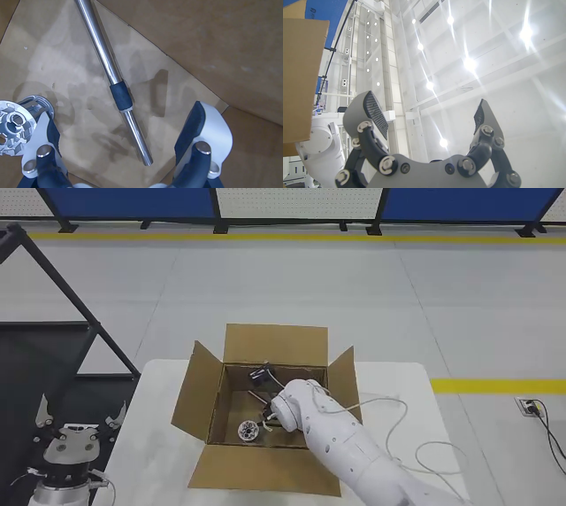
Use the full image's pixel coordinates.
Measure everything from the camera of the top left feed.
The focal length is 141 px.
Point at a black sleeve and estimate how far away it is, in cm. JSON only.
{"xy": [120, 97], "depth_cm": 16.5}
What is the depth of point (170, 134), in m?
0.202
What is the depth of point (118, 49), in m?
0.167
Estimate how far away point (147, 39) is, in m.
0.163
